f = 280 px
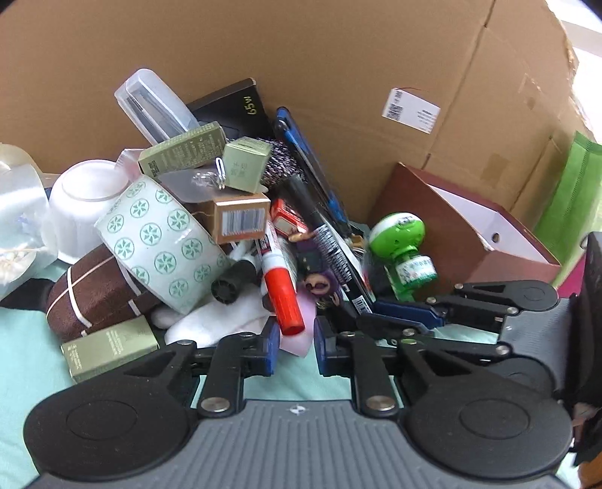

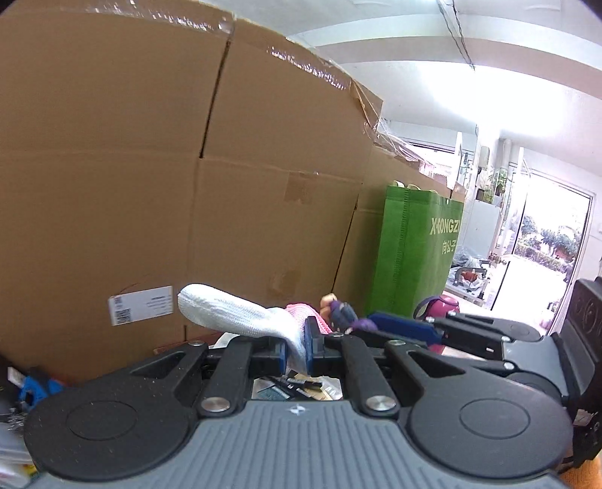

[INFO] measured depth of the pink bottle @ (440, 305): 43 cm
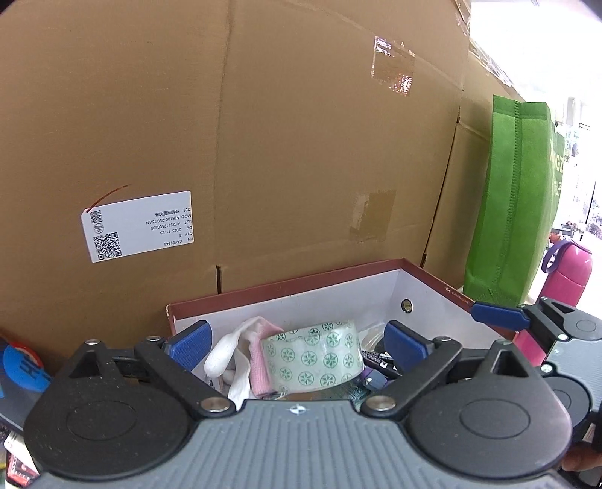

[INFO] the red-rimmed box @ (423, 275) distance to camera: 32 cm
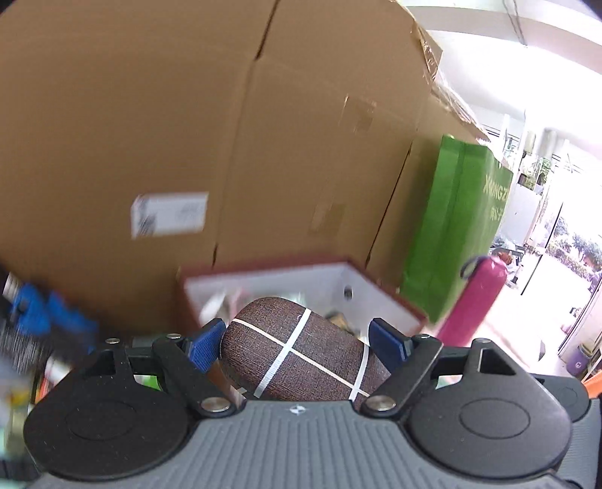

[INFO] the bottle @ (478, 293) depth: 38 cm
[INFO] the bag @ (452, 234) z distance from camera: 46 cm
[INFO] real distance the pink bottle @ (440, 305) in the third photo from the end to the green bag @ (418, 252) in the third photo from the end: 12 cm
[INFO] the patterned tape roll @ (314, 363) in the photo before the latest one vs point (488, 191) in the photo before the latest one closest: The patterned tape roll @ (314, 363) in the photo before the latest one
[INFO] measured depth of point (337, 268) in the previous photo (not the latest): 31 cm
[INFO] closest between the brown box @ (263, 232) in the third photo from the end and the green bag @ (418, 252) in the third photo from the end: The brown box
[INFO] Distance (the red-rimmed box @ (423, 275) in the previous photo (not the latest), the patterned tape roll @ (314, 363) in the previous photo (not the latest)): 19 cm
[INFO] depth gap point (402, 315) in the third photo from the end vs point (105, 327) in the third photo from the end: 28 cm
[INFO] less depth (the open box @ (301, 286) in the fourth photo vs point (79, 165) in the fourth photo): Point (79, 165) in the fourth photo
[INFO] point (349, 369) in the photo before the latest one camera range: 21 cm
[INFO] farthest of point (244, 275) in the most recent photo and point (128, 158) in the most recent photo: Point (244, 275) in the most recent photo
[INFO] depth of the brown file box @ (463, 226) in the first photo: 24 cm
